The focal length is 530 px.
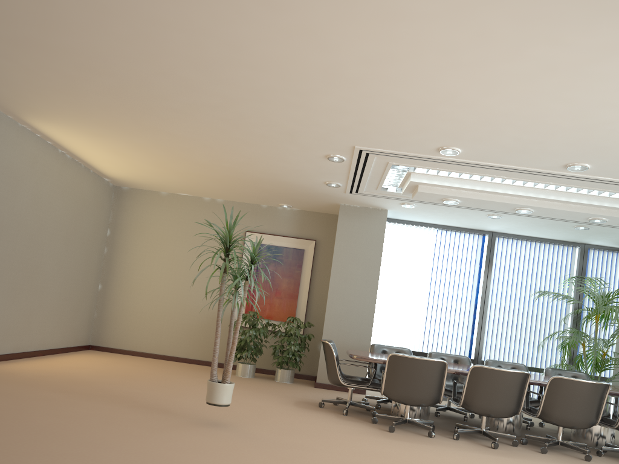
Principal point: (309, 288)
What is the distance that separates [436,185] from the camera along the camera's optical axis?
6.59 meters

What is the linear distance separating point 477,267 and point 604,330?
2.49 meters

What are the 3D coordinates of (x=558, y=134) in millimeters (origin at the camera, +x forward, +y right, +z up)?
(4799, 2245, 1389)

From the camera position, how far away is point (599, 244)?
363 inches

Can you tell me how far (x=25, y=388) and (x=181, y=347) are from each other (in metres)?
4.24

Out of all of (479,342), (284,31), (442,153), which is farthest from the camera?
(479,342)

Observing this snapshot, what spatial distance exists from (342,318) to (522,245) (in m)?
3.56

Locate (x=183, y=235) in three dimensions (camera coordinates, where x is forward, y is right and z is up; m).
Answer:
(9.76, -2.31, 0.97)

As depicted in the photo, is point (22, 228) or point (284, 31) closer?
point (284, 31)

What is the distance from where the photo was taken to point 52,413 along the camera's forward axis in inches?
180

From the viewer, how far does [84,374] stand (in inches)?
270

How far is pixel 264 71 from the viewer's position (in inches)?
171

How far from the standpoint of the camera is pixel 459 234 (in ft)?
31.2

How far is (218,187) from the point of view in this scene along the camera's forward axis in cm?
883

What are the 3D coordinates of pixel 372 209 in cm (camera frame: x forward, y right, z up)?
(878, 103, 131)

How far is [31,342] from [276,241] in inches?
168

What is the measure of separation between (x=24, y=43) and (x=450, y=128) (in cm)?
377

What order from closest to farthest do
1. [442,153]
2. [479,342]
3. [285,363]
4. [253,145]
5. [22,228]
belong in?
[442,153] → [253,145] → [22,228] → [285,363] → [479,342]

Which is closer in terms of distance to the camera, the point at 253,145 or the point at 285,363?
the point at 253,145

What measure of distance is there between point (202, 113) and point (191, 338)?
5068 mm

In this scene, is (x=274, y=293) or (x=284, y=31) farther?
(x=274, y=293)

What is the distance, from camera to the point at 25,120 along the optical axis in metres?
6.56

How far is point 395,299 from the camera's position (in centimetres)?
945
